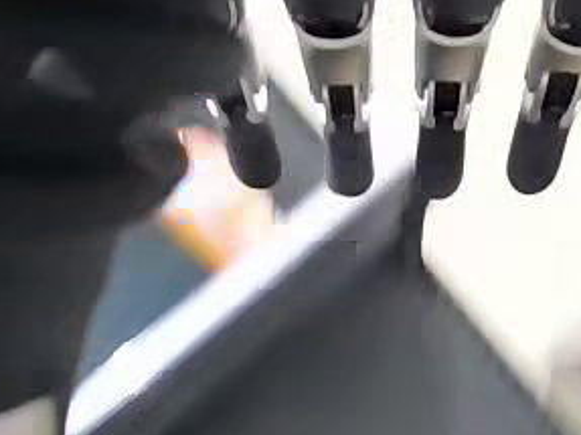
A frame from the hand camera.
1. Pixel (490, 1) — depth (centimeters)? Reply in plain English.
9.6 centimetres, roughly.
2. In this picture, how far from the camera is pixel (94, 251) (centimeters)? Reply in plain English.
About 6.6 centimetres.
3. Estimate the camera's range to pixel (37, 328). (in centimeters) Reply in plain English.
Looks like 6.7 centimetres.
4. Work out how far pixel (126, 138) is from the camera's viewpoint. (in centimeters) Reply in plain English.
The camera is 6.3 centimetres from pixel (126, 138).
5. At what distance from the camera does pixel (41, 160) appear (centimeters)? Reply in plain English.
Its depth is about 6.0 centimetres.
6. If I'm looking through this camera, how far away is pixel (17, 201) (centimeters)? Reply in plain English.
Approximately 6.0 centimetres.
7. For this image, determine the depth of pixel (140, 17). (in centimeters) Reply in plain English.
That's 5.8 centimetres.
